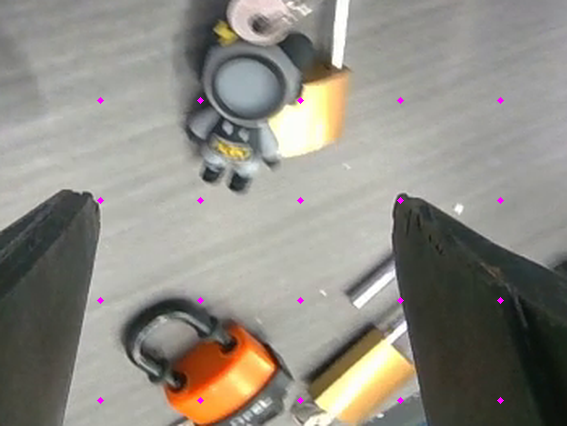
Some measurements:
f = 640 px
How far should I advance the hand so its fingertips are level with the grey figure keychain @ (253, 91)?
4.1 cm.
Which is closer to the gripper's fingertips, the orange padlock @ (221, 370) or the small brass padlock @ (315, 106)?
The small brass padlock.
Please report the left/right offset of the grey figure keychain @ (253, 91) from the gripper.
Right 0.2 cm.
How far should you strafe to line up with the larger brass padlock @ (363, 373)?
Right 6.0 cm.
